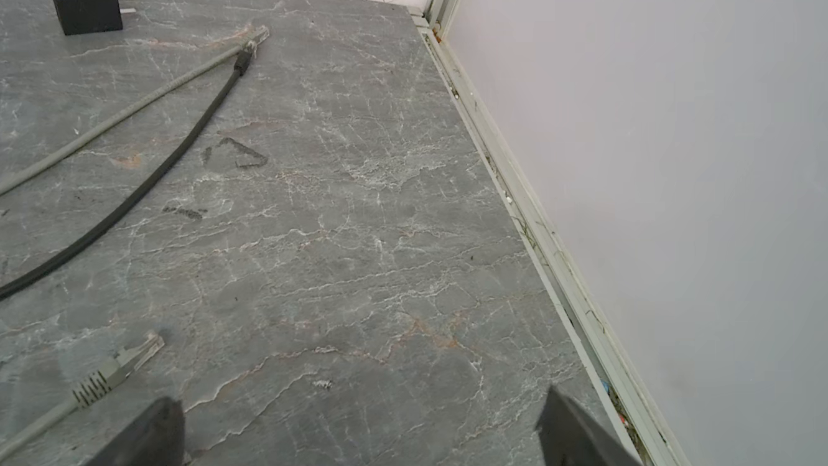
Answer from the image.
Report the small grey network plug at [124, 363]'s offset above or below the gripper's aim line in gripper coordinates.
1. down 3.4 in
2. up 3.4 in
1
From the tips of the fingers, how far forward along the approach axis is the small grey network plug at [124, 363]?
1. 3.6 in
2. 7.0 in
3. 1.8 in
1
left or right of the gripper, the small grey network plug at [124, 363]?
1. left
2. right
1
